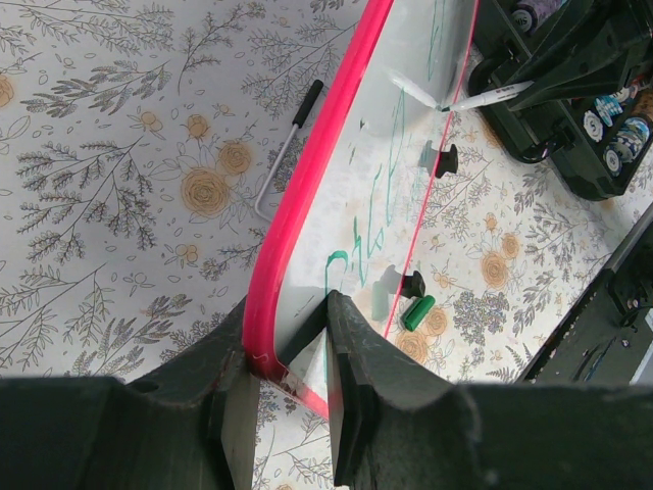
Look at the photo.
Input: Of the spot at pixel [193, 111] and the spot at pixel [349, 147], which has the smaller depth?
Output: The spot at pixel [349, 147]
Input: How far would I have to move to get from the spot at pixel [349, 147] to the spot at pixel [150, 67] in a straight line?
Output: 29.0 cm
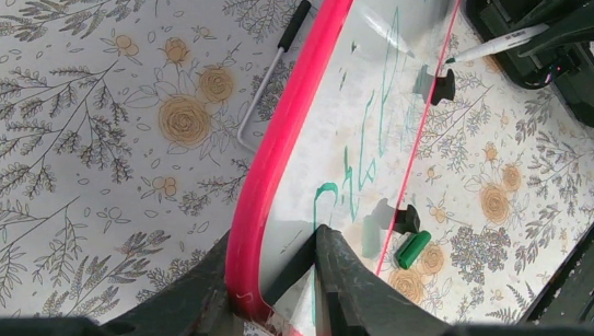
Input: Of the spot at pixel [263, 293] and the spot at pixel [177, 124], which has the smaller depth?
Output: The spot at pixel [263, 293]
Input: How far would I have to move to get from the spot at pixel [79, 57] to the spot at pixel [43, 118] in a straight line?
Output: 5.1 cm
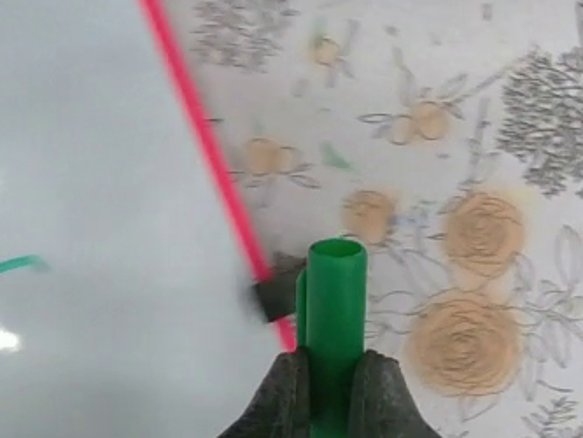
Input: Of the spot at pixel [119, 235] and the spot at pixel [354, 291], which has the smaller depth?
Output: The spot at pixel [354, 291]
Input: How far would I have to move to get from the spot at pixel [105, 200] to the spot at pixel [286, 365] in a straight line?
Output: 11.4 cm
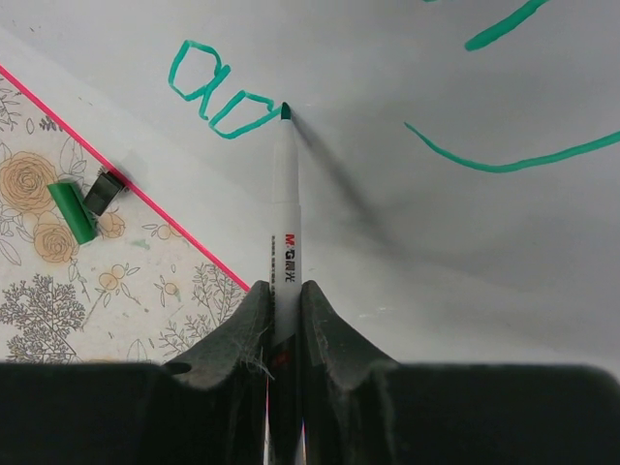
Input: Of the spot at pixel [446, 389] and the spot at pixel [55, 126], which has the smaller depth?
Output: The spot at pixel [446, 389]
Input: How far would I have to move to get from the spot at pixel [239, 387] to the spot at pixel [446, 389] in a straight line?
Output: 3.8 cm
